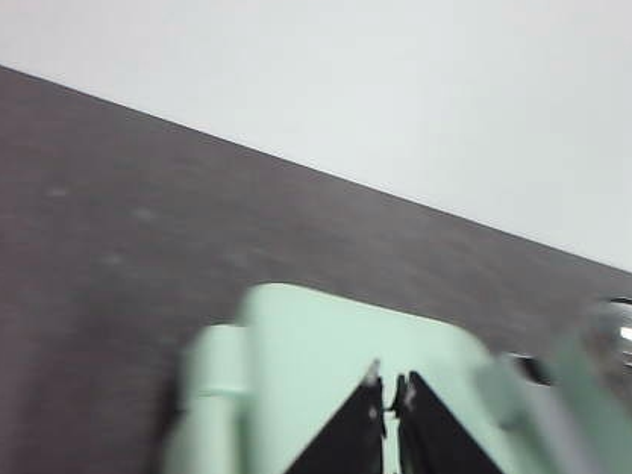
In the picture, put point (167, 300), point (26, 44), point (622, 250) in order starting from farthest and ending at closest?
1. point (622, 250)
2. point (26, 44)
3. point (167, 300)

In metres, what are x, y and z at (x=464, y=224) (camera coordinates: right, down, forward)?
(0.187, -0.015, 0.853)

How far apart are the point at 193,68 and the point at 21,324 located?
1.202 ft

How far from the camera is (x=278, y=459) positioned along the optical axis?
0.984 feet

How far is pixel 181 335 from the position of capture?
0.47 m

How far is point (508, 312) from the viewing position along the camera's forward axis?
0.70m

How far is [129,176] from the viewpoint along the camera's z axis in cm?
61.5

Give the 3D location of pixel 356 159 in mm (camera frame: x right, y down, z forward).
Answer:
(48, -91, 805)

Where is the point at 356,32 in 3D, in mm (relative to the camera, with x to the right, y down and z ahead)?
(43, -215, 720)

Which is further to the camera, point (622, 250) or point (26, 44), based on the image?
point (622, 250)

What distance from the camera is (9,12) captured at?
2.168 ft

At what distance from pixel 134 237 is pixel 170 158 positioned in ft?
0.49

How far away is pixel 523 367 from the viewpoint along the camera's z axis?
0.36 m

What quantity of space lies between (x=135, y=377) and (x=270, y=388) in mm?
127

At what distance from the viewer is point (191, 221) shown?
1.959 feet

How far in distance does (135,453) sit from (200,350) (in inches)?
2.88

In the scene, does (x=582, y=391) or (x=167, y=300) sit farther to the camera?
(x=167, y=300)

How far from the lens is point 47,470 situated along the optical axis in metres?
0.36

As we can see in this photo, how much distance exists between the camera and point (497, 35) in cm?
74.7

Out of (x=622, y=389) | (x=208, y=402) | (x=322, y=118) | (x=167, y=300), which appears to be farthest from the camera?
(x=322, y=118)

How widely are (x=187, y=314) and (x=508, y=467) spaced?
0.25 metres

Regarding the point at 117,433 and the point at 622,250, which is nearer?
the point at 117,433

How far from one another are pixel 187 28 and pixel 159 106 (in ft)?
0.29
